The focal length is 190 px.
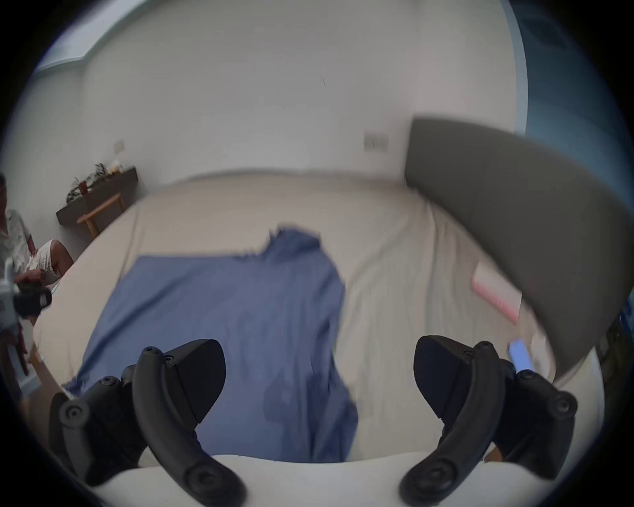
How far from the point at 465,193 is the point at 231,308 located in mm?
1013

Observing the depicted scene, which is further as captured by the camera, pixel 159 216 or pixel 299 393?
pixel 159 216

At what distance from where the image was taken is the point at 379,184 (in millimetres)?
1151

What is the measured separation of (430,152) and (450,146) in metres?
0.191

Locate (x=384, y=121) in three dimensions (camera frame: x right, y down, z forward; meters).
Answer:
(0.477, -0.930, 1.048)

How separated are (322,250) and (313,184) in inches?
24.80

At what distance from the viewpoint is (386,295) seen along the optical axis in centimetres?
42.4

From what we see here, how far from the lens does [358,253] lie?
0.544m

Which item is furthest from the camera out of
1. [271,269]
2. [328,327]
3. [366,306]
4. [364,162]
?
[364,162]

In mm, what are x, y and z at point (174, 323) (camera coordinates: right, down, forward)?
(-318, 156, 322)

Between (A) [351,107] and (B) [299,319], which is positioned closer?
(B) [299,319]

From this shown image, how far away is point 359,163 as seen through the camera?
1.252 meters

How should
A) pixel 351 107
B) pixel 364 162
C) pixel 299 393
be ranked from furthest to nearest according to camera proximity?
pixel 364 162, pixel 351 107, pixel 299 393

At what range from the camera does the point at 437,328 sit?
34.5cm

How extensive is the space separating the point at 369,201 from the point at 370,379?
77.7 cm

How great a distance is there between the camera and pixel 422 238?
633 millimetres

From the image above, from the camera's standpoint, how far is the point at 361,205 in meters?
0.820

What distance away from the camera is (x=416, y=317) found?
374 millimetres

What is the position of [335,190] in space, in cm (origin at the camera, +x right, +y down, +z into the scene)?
(10.3, -33.7, 96.4)

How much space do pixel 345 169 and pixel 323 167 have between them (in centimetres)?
16.3

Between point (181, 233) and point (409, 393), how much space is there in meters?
0.840

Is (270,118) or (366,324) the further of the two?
(270,118)

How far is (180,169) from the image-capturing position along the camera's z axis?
113.7 cm
